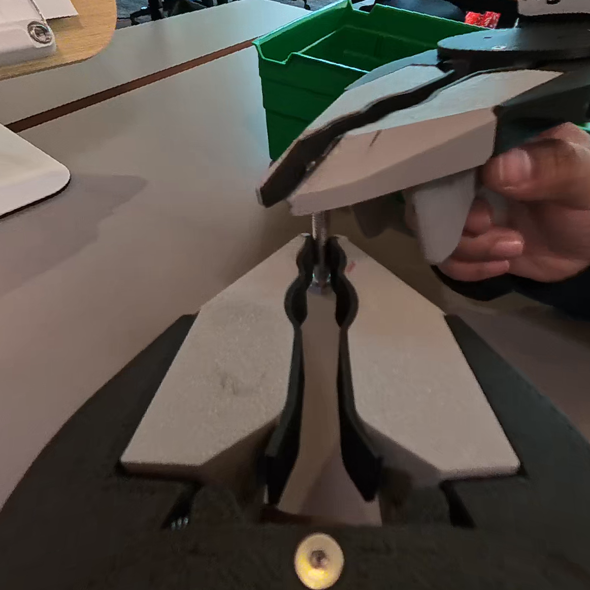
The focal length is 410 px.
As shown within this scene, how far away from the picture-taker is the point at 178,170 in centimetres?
36.6

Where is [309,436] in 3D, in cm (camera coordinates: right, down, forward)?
(0.8, 7.1, 21.0)

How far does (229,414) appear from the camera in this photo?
0.244 feet

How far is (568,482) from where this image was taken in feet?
0.199

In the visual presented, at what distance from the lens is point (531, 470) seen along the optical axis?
0.063 m

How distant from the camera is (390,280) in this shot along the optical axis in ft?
0.348

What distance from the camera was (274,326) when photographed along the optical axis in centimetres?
9.3

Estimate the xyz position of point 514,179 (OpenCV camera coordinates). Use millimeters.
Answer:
(81, -43, 143)

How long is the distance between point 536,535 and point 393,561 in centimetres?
2.1

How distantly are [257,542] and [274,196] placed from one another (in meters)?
0.091

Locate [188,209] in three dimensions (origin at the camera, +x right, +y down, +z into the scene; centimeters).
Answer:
(-8.3, -6.9, 32.9)

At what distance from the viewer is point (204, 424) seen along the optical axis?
0.073m

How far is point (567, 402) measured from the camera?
0.749ft

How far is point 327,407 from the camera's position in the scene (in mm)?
221
